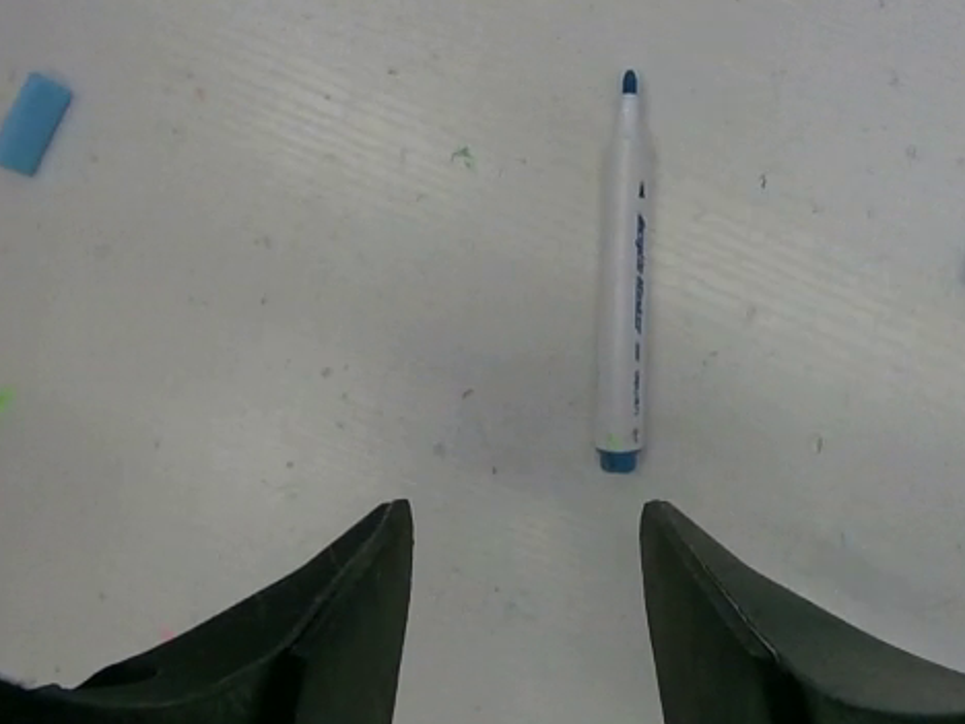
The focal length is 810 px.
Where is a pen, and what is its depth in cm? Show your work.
Position in the image: (623, 256)
Edge pixels: (618, 471), (629, 71)
Apparent span = sqrt((629 - 618)**2 + (471 - 71)**2) = 400 px
Real span ~ 11.2 cm
Depth = focal length * real span / apparent span = 810 * 11.2 / 400 = 22.7 cm
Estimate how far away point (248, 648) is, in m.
0.08
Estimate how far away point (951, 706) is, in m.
0.06
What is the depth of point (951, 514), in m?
0.23
